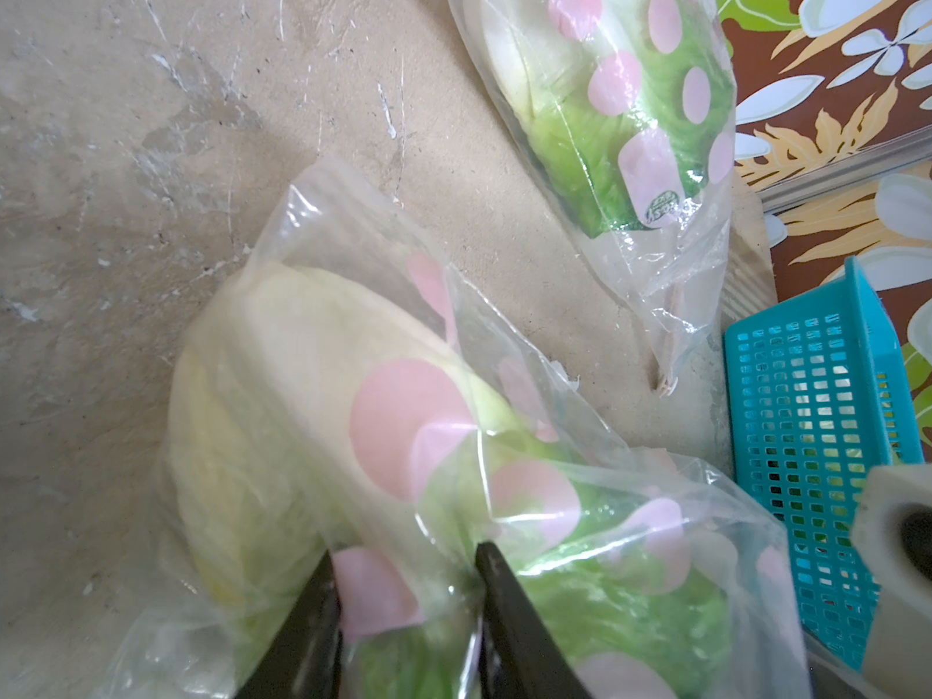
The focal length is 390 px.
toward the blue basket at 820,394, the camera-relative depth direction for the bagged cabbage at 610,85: farther
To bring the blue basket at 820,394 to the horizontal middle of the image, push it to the left.
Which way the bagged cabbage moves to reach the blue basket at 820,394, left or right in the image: right.
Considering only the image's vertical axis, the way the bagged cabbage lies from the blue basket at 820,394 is up.
